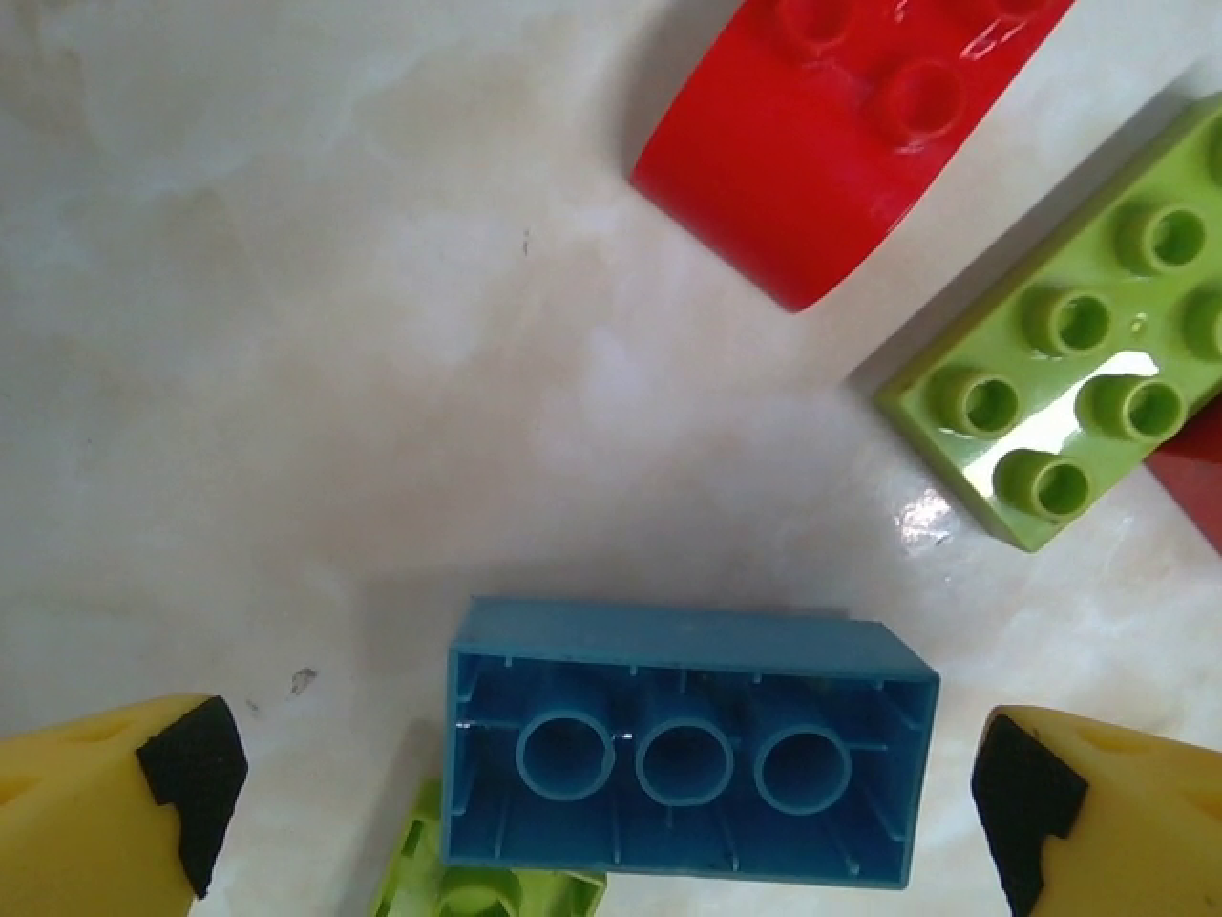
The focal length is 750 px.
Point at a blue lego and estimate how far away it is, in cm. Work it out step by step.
Location: (625, 736)
Edges: (449, 729), (926, 756)
Span in pixels = sqrt((926 - 449)^2 + (756 - 729)^2) = 478 px
Actual span ≈ 6.3 cm
Depth = focal length * actual span / span in pixels = 750 * 6.3 / 478 = 9.9 cm
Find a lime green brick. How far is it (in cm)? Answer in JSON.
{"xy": [1083, 362], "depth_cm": 10.5}
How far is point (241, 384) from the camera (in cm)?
11.3
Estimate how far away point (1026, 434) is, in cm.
10.6
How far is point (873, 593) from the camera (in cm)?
11.9
